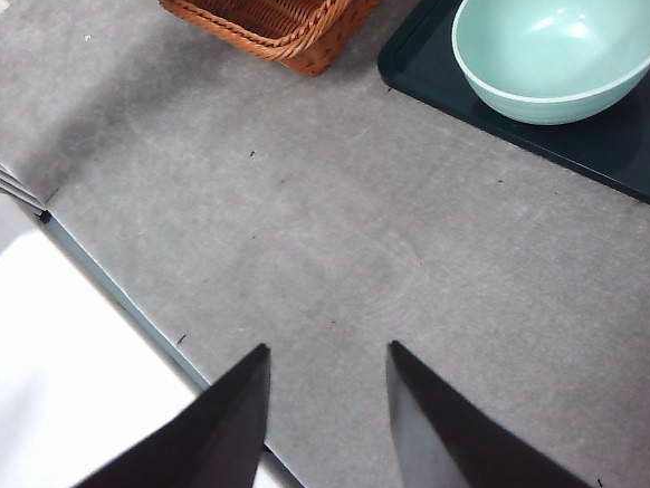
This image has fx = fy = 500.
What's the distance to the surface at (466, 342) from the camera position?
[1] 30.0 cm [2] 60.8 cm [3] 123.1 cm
[1] 30.0 cm
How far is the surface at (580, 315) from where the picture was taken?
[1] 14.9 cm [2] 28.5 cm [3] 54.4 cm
[2] 28.5 cm
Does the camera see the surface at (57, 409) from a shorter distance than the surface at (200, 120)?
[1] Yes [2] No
[1] Yes
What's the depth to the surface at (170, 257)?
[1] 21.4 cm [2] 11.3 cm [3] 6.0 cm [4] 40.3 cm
[4] 40.3 cm
